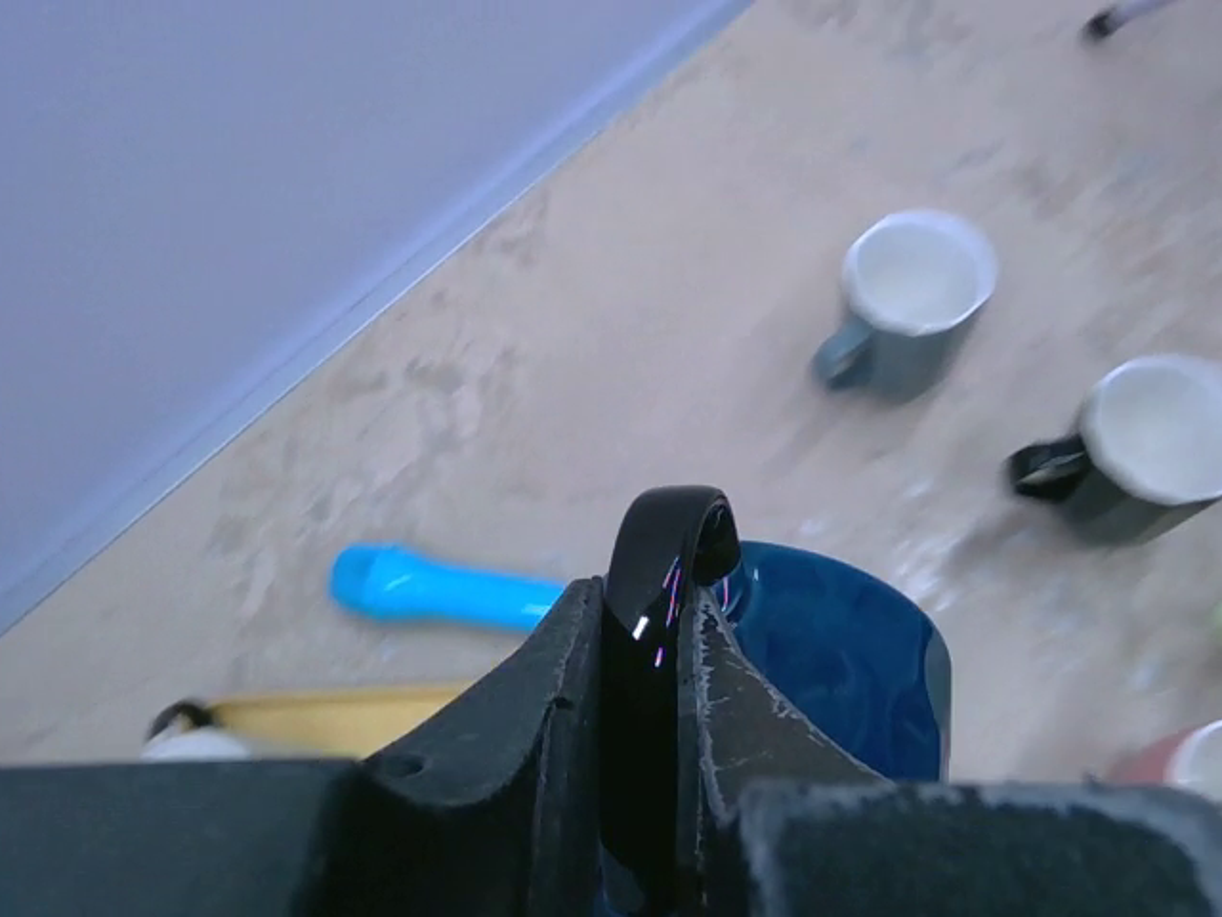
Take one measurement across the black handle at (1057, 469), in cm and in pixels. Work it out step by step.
Real size ~ 4.3 cm
Edge pixels: (1011, 481), (1089, 462)
Apparent size = sqrt((1089 - 1011)**2 + (481 - 462)**2) = 80 px
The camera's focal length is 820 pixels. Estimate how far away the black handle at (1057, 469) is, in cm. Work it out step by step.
Distance = focal length * real size / apparent size = 820 * 4.3 / 80 = 44.1 cm
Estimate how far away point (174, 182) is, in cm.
49.3
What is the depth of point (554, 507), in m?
0.55
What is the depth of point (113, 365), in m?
0.53
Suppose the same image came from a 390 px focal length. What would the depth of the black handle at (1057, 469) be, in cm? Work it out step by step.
Distance = focal length * real size / apparent size = 390 * 4.3 / 80 = 21.0 cm
